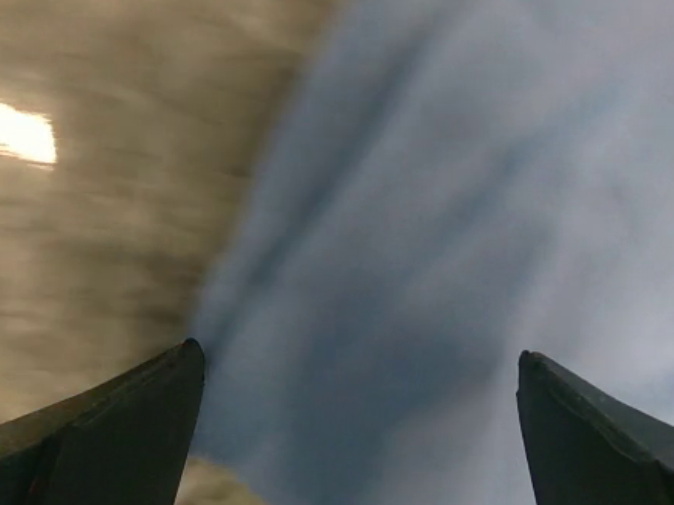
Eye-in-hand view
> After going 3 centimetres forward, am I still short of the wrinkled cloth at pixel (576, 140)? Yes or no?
Yes
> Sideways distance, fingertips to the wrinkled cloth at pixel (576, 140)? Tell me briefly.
5.5 centimetres right.
